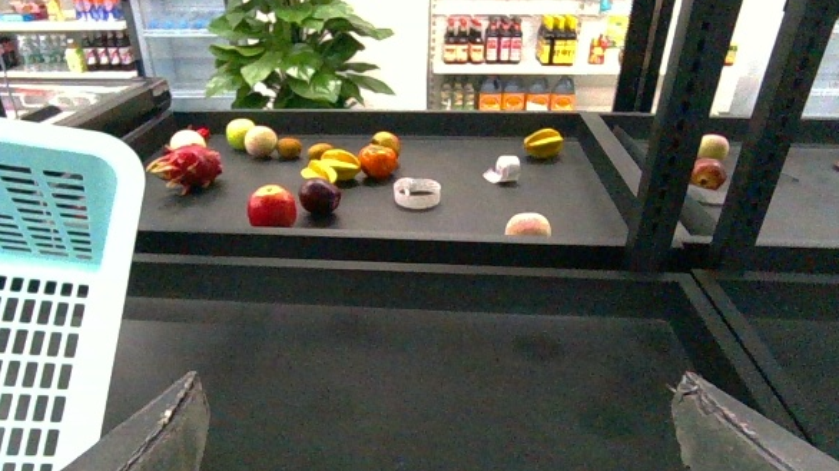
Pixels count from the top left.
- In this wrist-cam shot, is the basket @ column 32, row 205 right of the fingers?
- No.
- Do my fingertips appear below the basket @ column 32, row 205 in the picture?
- Yes.
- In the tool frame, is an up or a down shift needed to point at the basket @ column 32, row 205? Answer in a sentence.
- For pointing at the basket @ column 32, row 205, the required vertical shift in the tool frame is down.
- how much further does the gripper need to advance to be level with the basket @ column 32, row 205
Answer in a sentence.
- The forward offset of the basket @ column 32, row 205 from the gripper's fingertips along the gripper's axis is 0.304 meters.
